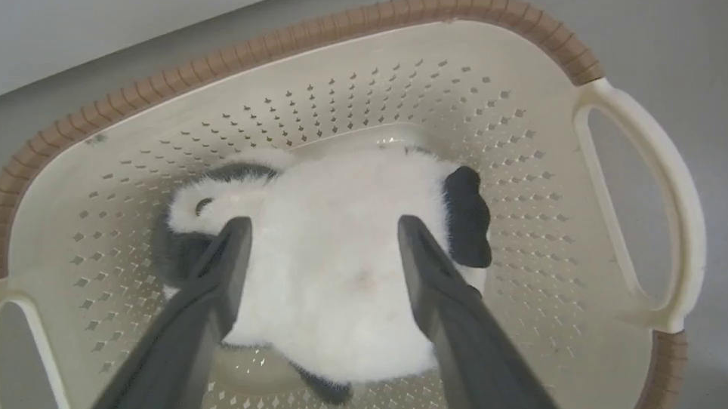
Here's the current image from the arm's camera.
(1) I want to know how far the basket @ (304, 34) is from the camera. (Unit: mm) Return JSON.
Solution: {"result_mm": 163}
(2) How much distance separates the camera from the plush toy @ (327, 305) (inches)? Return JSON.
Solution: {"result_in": 7.2}
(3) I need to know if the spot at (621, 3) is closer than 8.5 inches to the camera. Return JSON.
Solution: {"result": false}
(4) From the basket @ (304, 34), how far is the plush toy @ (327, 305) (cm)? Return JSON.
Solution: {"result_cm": 12.9}
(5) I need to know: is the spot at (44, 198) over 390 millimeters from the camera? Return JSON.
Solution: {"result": false}
